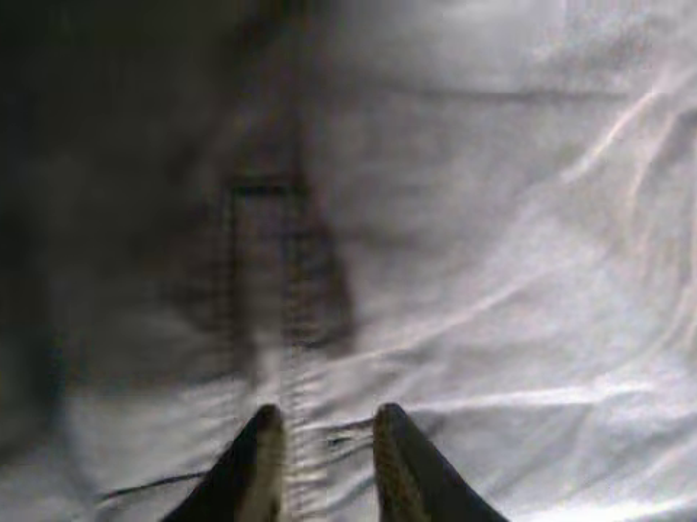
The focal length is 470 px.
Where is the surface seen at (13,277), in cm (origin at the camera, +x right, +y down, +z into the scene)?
(-7.7, 0.4, 10.5)

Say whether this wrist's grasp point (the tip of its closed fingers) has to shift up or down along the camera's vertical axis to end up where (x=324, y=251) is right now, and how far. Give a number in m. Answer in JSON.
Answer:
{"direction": "up", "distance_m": 0.036}

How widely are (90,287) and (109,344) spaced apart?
0.015 meters

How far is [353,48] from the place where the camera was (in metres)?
0.115

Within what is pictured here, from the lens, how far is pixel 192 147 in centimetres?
11.0

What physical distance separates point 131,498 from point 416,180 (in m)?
0.115

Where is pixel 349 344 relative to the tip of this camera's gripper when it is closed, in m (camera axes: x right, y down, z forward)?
(0.005, -0.010, 0.040)

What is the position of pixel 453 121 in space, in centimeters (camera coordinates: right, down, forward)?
(2.9, -3.9, 13.1)

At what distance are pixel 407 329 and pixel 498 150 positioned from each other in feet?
0.194

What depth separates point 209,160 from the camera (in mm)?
112

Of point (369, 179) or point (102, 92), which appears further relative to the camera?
point (369, 179)

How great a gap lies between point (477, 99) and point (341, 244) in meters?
0.055

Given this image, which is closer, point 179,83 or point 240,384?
point 179,83

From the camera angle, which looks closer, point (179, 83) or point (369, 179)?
point (179, 83)

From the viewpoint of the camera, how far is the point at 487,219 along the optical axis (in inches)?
5.66

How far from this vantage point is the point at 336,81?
0.380 ft

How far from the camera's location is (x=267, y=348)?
127 millimetres

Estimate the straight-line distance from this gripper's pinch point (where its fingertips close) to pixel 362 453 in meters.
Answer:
0.050

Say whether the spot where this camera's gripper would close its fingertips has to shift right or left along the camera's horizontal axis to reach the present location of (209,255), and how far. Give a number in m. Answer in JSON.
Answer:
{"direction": "left", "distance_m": 0.031}

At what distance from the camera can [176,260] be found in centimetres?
11.6

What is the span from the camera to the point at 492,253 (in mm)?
146

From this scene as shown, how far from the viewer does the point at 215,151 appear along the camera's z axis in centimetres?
11.2

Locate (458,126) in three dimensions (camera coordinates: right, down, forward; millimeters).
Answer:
(30, -37, 132)

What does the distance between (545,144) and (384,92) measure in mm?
56
